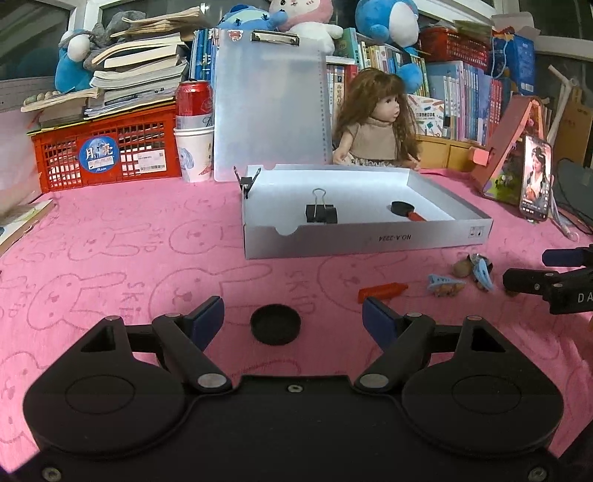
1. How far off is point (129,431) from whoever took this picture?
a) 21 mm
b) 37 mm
b) 37 mm
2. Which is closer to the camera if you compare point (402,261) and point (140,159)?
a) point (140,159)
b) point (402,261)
b) point (402,261)
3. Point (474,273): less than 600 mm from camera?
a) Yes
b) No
a) Yes
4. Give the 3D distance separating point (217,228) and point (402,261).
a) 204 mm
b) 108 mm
a) 204 mm
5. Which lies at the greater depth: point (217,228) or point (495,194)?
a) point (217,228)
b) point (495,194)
b) point (495,194)
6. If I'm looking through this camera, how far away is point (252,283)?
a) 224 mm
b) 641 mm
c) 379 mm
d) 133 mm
a) 224 mm
